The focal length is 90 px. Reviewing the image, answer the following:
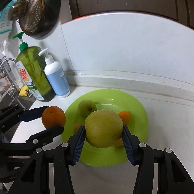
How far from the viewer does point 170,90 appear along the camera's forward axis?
236 mm

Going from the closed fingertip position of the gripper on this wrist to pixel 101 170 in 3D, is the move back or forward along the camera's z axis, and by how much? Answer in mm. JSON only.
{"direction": "forward", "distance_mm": 20}

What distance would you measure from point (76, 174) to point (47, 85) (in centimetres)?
29.9

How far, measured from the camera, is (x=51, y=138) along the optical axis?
0.103 metres

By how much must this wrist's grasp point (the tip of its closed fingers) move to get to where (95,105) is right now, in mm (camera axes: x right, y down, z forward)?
(-14, -22, 104)

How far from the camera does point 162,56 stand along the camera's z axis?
0.194 m

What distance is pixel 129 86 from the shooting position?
0.293 metres

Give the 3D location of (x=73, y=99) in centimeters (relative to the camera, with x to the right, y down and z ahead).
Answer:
(-8.4, 1.0, 31.7)

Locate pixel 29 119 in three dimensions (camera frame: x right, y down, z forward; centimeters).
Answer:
(-11.5, 3.5, 12.2)

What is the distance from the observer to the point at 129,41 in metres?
0.206

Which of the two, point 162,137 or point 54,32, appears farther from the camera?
point 54,32

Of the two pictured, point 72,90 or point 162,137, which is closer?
point 162,137

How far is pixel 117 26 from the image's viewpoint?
186 millimetres

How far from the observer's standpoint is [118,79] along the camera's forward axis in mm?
292

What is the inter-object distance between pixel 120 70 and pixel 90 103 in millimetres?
146

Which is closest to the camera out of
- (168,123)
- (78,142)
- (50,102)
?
(78,142)

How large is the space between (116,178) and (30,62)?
0.385m

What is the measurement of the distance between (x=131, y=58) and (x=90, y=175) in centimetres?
31.7

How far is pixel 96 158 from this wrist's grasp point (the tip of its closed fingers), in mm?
87

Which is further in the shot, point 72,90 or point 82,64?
point 72,90

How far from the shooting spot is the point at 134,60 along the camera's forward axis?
0.241 m

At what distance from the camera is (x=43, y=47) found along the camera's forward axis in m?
0.291

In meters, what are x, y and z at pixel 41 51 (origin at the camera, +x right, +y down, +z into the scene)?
(-0.161, -0.134, 0.209)

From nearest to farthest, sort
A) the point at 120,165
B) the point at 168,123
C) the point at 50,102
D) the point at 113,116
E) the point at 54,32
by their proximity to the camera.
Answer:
the point at 113,116
the point at 120,165
the point at 168,123
the point at 54,32
the point at 50,102

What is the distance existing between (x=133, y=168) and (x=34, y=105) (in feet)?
1.405

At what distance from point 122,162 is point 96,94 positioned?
0.206m

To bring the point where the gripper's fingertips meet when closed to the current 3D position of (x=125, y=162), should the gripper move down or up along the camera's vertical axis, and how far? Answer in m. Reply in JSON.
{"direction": "down", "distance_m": 0.092}
